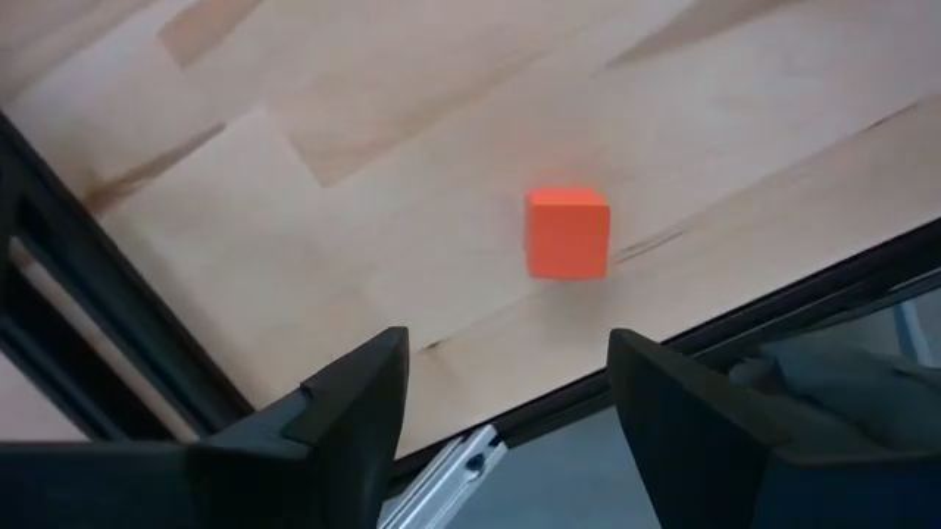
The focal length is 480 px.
Question: Estimate the distance between the fingertips and the orange block.
Answer: About 8.4 cm

